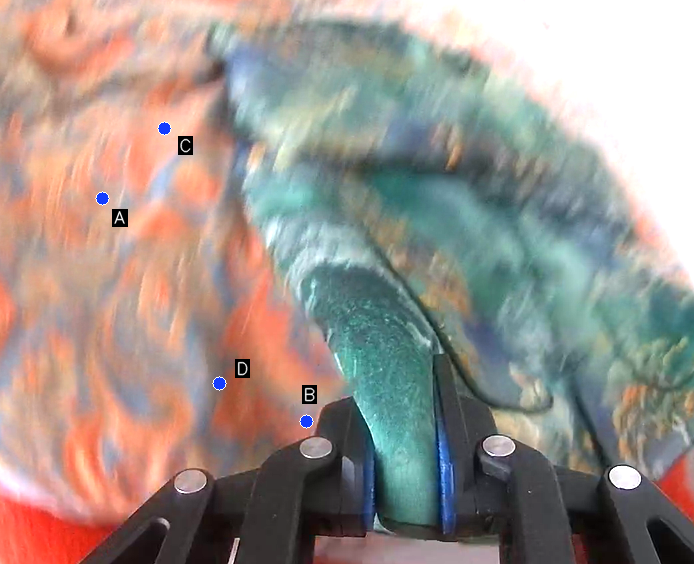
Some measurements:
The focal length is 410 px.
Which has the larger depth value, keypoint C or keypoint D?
keypoint C
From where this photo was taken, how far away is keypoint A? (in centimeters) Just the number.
24.0
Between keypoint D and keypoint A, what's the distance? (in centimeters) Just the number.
14.8
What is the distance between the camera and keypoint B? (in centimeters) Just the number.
21.6
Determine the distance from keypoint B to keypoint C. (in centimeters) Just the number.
23.6
